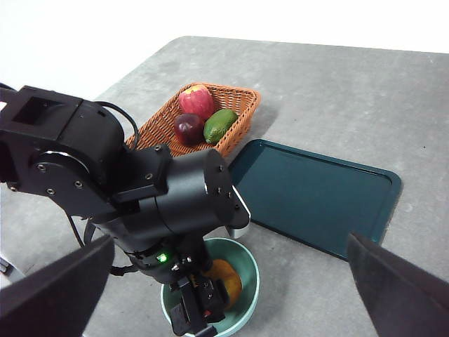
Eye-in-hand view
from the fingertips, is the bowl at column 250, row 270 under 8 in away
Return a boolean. false
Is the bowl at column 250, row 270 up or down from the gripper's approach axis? down
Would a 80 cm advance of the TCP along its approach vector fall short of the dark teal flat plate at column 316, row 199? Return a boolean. false
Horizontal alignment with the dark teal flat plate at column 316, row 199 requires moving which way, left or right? right
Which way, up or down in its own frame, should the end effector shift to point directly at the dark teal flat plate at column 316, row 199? down
